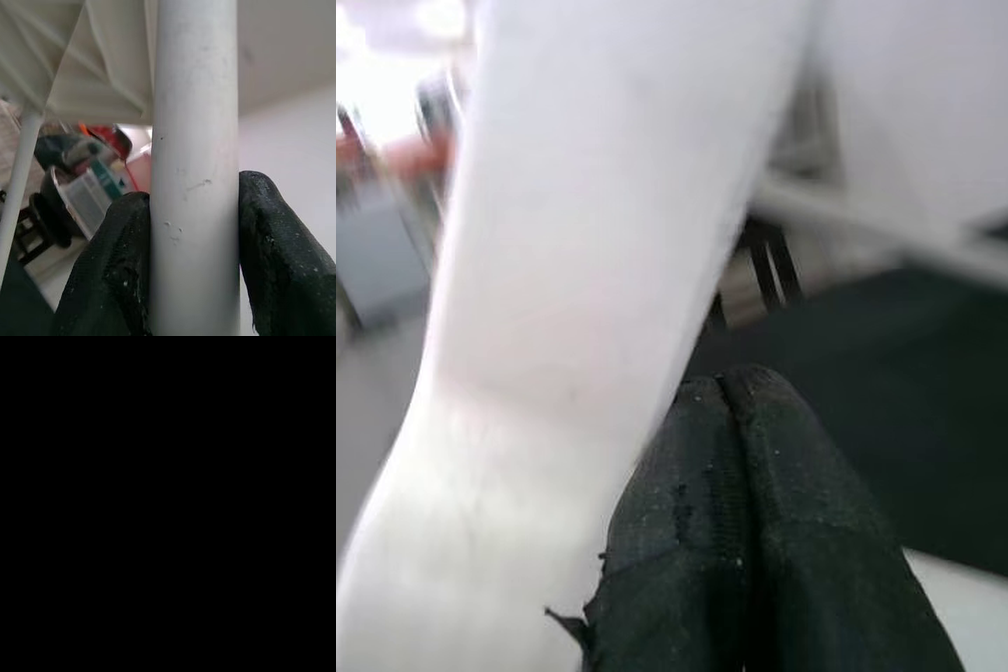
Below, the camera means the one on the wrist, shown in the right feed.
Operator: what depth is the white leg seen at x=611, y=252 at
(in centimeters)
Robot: 8.3cm
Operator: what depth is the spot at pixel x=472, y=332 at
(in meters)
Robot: 0.090m
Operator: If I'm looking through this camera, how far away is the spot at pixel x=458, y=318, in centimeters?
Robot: 8.9cm
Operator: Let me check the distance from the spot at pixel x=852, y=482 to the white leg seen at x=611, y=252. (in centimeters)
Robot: 4.5cm
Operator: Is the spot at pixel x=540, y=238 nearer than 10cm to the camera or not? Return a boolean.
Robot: true
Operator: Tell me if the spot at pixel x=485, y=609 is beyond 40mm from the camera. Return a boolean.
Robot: true
